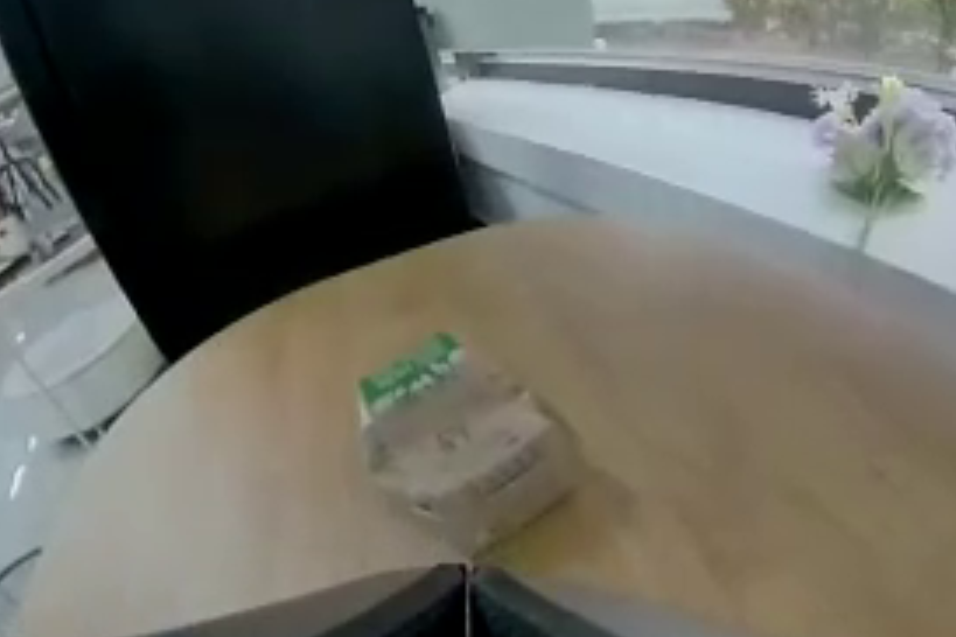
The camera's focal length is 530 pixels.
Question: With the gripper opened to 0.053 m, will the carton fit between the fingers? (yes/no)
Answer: No.

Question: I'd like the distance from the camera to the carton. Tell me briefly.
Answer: Around 0.227 m.

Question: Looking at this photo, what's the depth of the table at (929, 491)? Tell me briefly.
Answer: Around 0.163 m.

